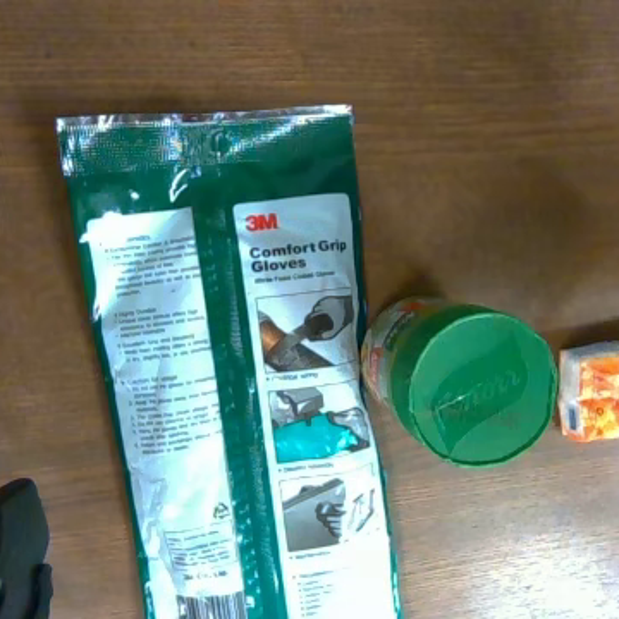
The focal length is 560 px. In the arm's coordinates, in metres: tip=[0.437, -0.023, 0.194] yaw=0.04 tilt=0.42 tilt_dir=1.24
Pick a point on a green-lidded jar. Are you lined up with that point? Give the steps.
Green-lidded jar: pixel (459, 370)
Where the gripper would land: (266, 352)
Offset right in the image: about 0.074 m
Offset up in the image: about 0.002 m
Image right, in the arm's axes = (cos(yaw), sin(yaw)) = (cos(0.04), sin(0.04)) = (0.999, 0.040)
Image up, in the arm's axes = (-sin(yaw), cos(yaw)) = (-0.040, 0.999)
Move = offset right * image right + offset up * image up = 0.074 * (0.999, 0.040) + 0.002 * (-0.040, 0.999) = (0.074, 0.005) m
Target = tip + move = (0.437, -0.023) + (0.074, 0.005) = (0.511, -0.018) m
Distance to move = sqrt(0.074^2 + 0.005^2) = 0.074 m
Lined up (within 0.02 m)? 0.074 >= 0.02, so no
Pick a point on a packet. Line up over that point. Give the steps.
Packet: pixel (215, 195)
Where the gripper would land: (266, 352)
Offset right in the image: about -0.025 m
Offset up in the image: about 0.077 m
Image right, in the arm's axes = (cos(yaw), sin(yaw)) = (cos(0.04), sin(0.04)) = (0.999, 0.040)
Image up, in the arm's axes = (-sin(yaw), cos(yaw)) = (-0.040, 0.999)
Move = offset right * image right + offset up * image up = -0.025 * (0.999, 0.040) + 0.077 * (-0.040, 0.999) = (-0.028, 0.076) m
Target = tip + move = (0.437, -0.023) + (-0.028, 0.076) = (0.409, 0.053) m
Distance to move = sqrt((-0.028)^2 + 0.076^2) = 0.081 m
Lined up before moving (within 0.02 m)? 0.081 >= 0.02, so no
